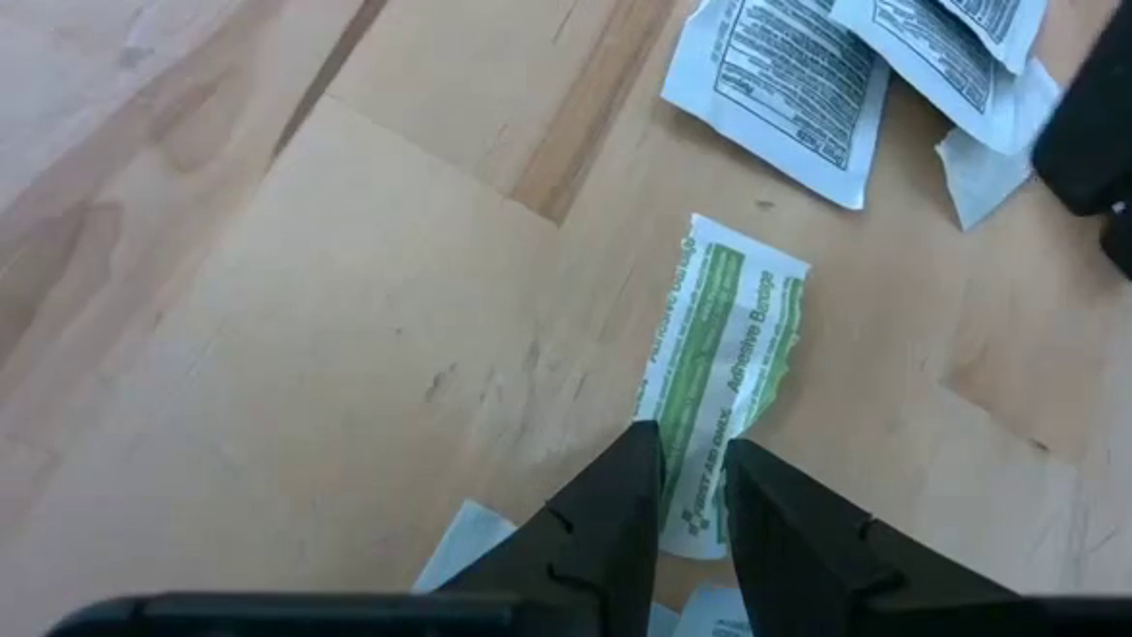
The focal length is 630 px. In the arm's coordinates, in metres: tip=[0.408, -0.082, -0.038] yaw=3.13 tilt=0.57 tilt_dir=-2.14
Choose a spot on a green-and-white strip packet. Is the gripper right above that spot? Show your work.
Green-and-white strip packet: pixel (734, 337)
Spot straight below the gripper: (682, 463)
Gap right in the picture ~ 0.009 m
Gap up in the picture ~ 0.022 m
Picture right, in the arm's axes = (cos(yaw), sin(yaw)) = (cos(3.13), sin(3.13)) = (-1.000, 0.012)
Picture up, in the arm's axes = (-sin(yaw), cos(yaw)) = (-0.012, -1.000)
Move = gap right * picture right + gap up * picture up = 0.009 * (-1.000, 0.012) + 0.022 * (-0.012, -1.000) = (-0.009, -0.022) m
New position = tip + move = (0.408, -0.082) + (-0.009, -0.022) = (0.399, -0.104) m
Length of the move = sqrt((-0.009)**2 + (-0.022)**2) = 0.024 m
Lined up (within 0.02 m)? 0.024 >= 0.02, so no
